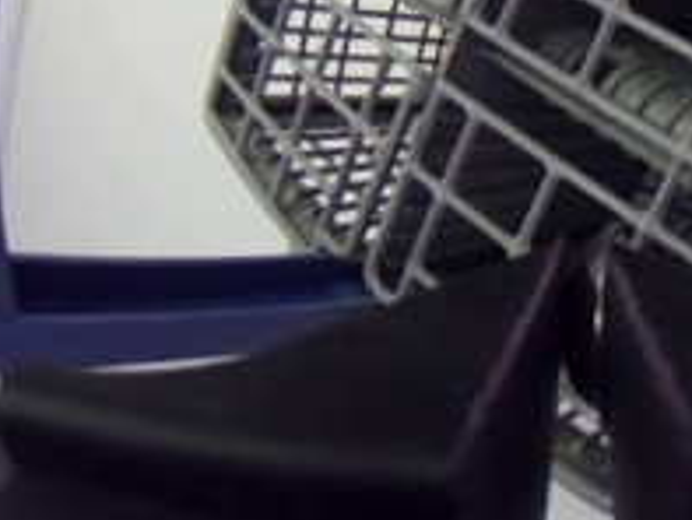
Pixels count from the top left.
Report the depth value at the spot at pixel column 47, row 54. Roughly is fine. 642 mm
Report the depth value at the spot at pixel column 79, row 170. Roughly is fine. 602 mm
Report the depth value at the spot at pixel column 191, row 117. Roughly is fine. 453 mm
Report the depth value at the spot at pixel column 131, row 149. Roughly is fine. 521 mm
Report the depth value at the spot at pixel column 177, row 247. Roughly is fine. 486 mm
